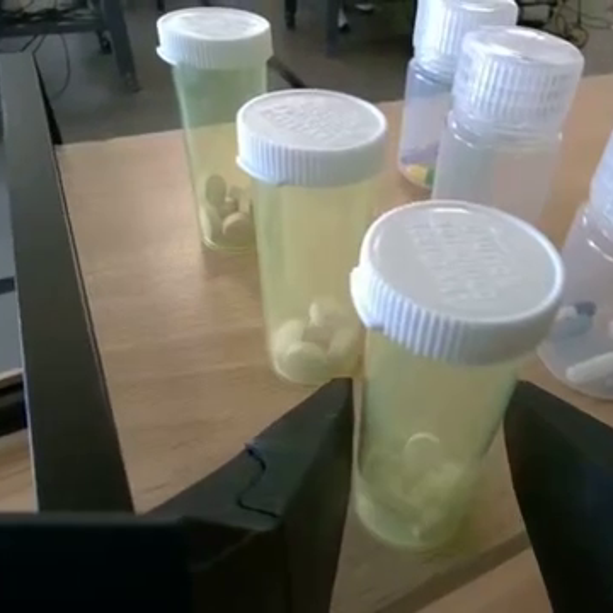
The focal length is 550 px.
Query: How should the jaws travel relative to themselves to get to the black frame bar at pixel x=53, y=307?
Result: left 7 cm / up 2 cm / forward 0 cm
